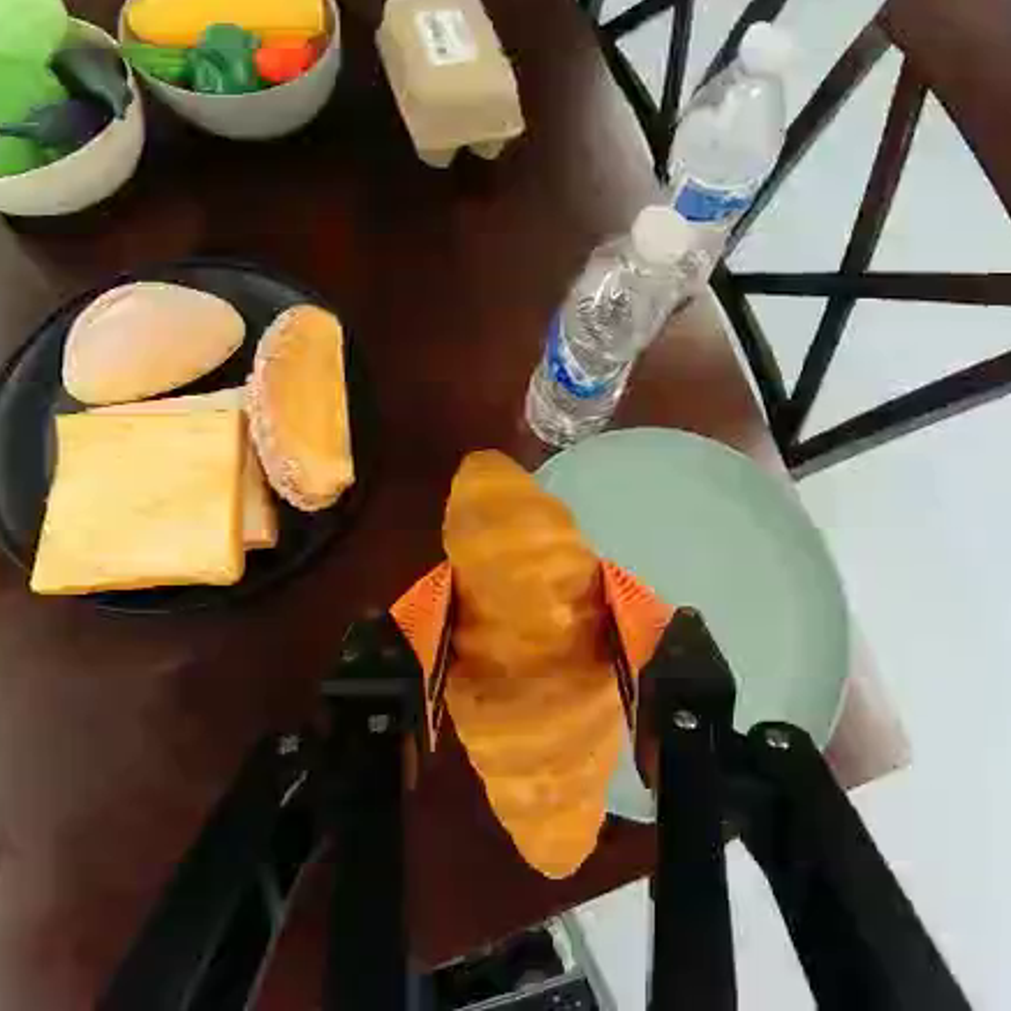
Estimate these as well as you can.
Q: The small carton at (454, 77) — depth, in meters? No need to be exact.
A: 0.43 meters
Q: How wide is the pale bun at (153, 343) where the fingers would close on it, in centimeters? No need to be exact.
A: 7 centimeters
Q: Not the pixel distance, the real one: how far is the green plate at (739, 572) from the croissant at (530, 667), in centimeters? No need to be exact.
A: 27 centimeters
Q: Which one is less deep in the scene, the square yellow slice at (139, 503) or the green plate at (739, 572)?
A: the square yellow slice
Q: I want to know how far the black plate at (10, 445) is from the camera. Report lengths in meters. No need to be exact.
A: 0.36 meters
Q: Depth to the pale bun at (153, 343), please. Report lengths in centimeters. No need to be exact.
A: 35 centimeters
